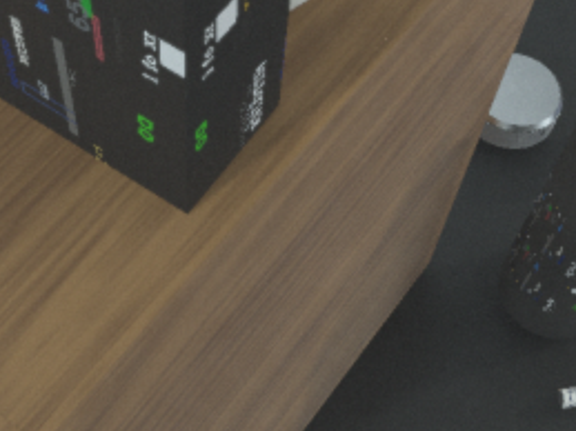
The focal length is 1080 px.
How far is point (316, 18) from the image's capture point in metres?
0.405

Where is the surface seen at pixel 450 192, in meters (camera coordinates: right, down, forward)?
(0.114, -0.016, 0.757)

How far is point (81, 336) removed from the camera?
0.336 m

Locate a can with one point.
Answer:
(523, 105)

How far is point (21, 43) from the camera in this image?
0.335 m

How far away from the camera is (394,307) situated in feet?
2.828

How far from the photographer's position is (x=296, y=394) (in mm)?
682

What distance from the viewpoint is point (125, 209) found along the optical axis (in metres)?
0.359

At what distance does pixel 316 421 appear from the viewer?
0.813 m

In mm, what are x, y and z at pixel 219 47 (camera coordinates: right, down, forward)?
(-19, -47, 304)

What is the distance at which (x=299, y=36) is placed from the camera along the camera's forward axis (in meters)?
0.401
